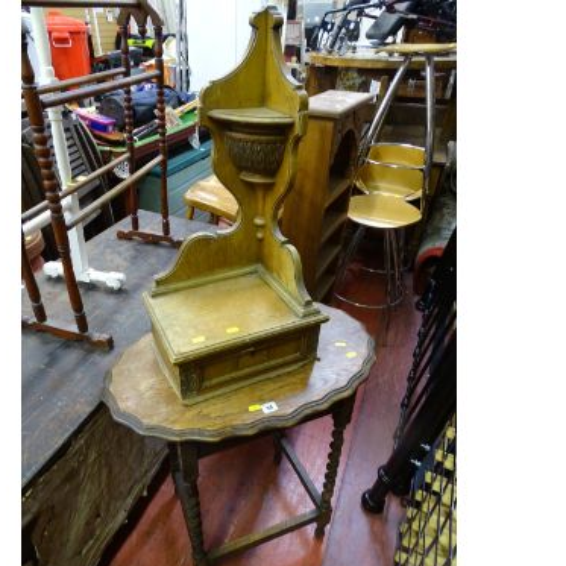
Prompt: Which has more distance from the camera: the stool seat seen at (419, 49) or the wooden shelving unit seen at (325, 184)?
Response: The stool seat.

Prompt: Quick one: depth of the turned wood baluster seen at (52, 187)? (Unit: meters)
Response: 1.358 meters.

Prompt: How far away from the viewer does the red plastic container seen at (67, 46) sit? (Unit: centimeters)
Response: 341.9 centimeters.

